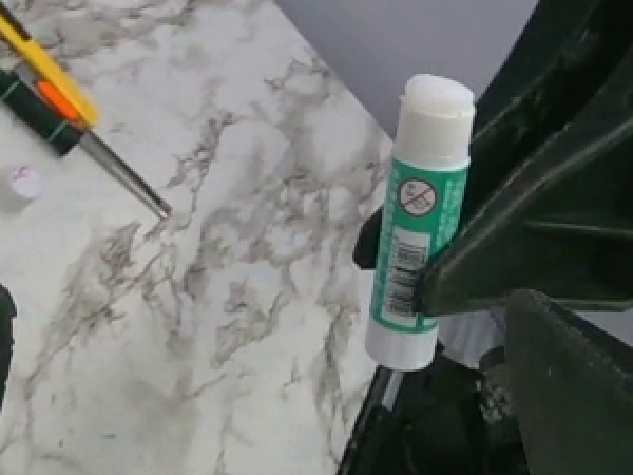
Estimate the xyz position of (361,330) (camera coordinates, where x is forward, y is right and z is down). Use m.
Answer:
(0.631, 0.034, 0.070)

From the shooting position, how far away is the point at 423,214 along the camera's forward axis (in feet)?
0.68

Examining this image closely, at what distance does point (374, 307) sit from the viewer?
22.5 cm

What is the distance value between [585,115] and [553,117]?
0.02m

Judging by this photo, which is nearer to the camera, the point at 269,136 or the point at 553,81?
the point at 553,81

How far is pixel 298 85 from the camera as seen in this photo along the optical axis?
69.9cm

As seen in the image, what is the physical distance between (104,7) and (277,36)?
0.18 metres

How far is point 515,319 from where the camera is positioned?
14.4 cm

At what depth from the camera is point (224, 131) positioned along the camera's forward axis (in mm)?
608

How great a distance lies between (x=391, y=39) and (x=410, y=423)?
0.34 metres

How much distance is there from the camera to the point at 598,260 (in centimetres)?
24.8

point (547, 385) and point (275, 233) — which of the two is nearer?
point (547, 385)

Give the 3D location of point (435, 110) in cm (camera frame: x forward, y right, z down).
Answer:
(19.5, 2.8, -3.0)

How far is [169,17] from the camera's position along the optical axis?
0.61 metres

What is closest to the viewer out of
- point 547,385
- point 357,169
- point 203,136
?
point 547,385

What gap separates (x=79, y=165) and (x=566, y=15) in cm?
33.7

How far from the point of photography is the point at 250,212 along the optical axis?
594 millimetres

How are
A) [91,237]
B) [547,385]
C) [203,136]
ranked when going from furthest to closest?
1. [203,136]
2. [91,237]
3. [547,385]

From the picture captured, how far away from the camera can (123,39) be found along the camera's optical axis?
57.0cm

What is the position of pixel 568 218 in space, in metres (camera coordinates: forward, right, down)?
(0.232, 0.070, -0.005)

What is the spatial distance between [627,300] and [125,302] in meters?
0.32

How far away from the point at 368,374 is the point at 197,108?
23.2 cm

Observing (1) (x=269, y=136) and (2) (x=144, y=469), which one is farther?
(1) (x=269, y=136)
